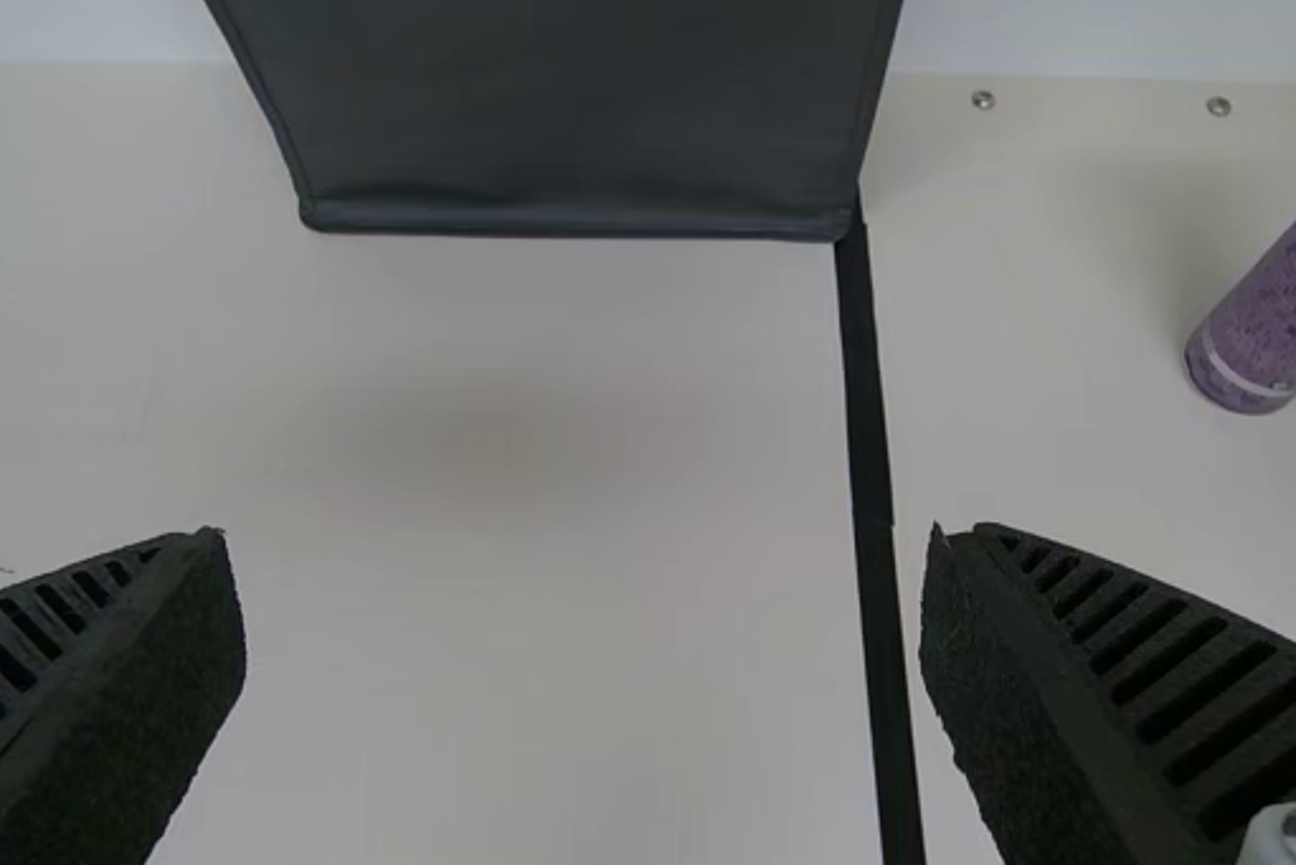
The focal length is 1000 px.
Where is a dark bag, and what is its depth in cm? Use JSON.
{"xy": [480, 59], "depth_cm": 44.2}
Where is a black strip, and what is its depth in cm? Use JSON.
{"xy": [850, 282], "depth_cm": 53.2}
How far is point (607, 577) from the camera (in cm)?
46.1
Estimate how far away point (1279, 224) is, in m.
0.55
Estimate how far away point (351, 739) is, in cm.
42.8
